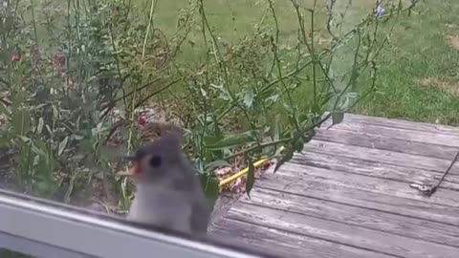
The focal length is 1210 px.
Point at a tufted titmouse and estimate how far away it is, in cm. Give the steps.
Position in the image: (167, 188)
Opposite edges: (147, 144), (187, 234)
Size in the image = √((187 - 147)² + (234 - 144)²) = 98 px
Actual size ≈ 9.5 cm
Depth = focal length × actual size / size in the image = 1210 × 9.5 / 98 = 117.3 cm
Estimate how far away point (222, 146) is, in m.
1.615
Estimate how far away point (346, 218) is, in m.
1.692
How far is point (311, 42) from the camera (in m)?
1.600
